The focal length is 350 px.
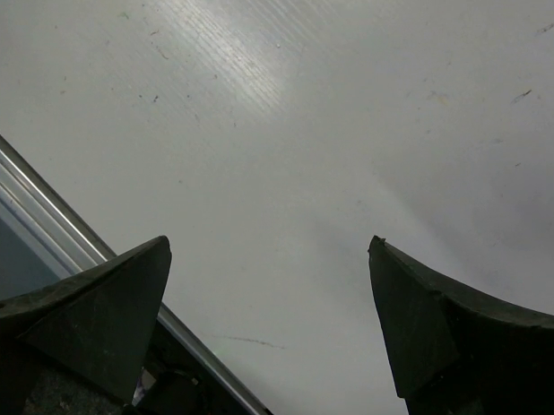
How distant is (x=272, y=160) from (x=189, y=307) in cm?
20.0

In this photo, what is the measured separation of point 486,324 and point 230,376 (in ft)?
1.29

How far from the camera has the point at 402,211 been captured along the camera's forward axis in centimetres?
26.3

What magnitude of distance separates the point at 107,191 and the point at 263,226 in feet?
0.57

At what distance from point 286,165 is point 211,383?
27.6 centimetres

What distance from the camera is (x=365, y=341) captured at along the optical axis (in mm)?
318

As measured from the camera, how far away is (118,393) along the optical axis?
0.10 meters

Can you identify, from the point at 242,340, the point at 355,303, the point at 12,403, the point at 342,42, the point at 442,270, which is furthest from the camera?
the point at 242,340

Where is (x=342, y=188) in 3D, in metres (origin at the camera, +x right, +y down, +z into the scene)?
(0.051, -0.015, 0.273)

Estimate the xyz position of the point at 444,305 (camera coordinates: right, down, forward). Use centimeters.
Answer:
(3.8, 2.2, 8.0)

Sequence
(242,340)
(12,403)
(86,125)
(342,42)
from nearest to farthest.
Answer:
(12,403) < (342,42) < (86,125) < (242,340)

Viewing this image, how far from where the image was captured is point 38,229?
42.4 cm

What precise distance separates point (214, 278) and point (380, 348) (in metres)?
0.17

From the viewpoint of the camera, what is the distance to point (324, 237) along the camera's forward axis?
0.29m

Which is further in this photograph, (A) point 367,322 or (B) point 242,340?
(B) point 242,340

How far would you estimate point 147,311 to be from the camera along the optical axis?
0.411ft

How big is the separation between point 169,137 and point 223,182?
63 mm

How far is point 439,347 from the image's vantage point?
0.08 m

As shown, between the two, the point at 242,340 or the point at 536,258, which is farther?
the point at 242,340

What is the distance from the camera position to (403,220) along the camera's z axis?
265mm

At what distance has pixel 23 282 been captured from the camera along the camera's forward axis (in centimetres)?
48.4

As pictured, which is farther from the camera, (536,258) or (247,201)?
(247,201)

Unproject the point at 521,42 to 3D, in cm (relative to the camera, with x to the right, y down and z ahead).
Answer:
(14.3, -9.7, 20.2)
